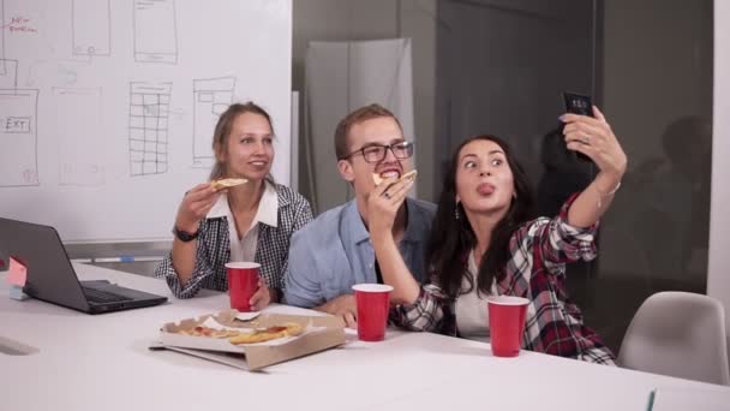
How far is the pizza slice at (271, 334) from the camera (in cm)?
157.0
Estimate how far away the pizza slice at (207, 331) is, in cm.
160.7
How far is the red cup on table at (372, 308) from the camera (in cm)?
167.8
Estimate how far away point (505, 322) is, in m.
1.537
